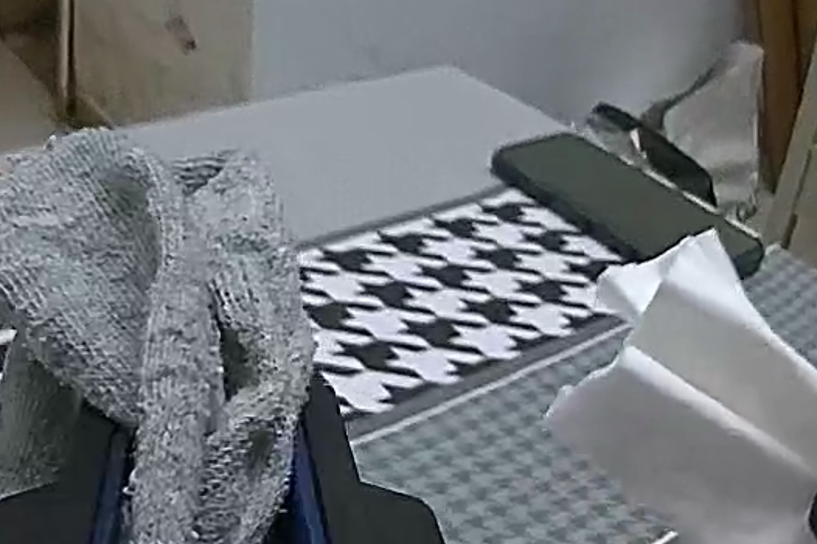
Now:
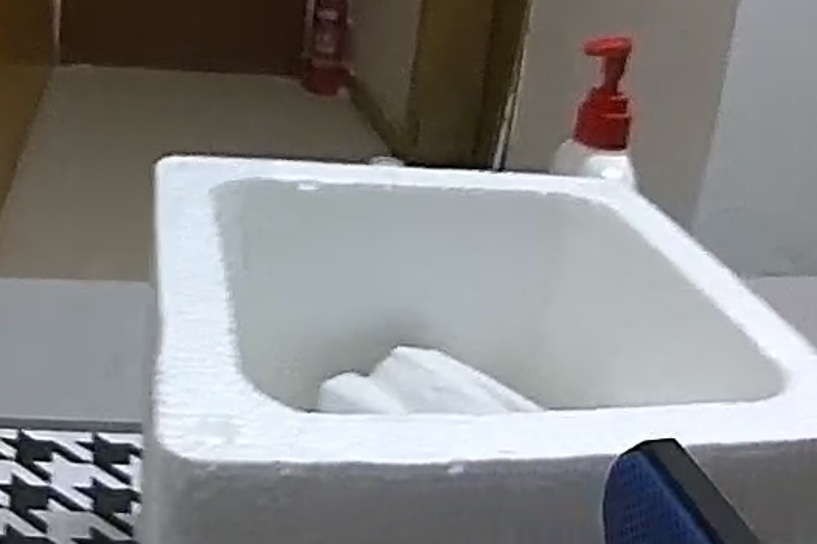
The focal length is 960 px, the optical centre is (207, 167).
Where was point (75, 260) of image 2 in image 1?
out of view
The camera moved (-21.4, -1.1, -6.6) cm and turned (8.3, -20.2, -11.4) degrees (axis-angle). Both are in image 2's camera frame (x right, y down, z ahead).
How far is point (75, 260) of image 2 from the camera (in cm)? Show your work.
Match in image 1: out of view, so can't triangulate
Estimated depth ≈ 231.2 cm
